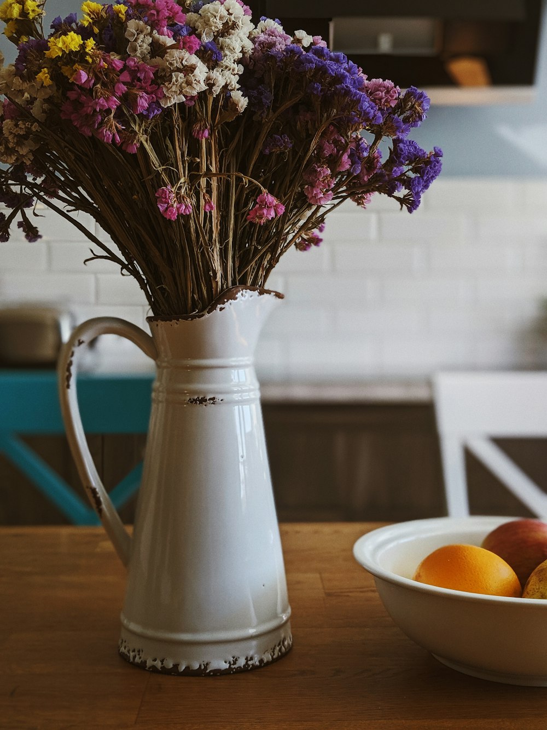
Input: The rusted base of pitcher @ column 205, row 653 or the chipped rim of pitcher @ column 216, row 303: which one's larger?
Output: the rusted base of pitcher
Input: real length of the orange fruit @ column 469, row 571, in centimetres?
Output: 7.5 centimetres
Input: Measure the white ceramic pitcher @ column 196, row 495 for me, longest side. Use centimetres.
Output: 28.0 centimetres
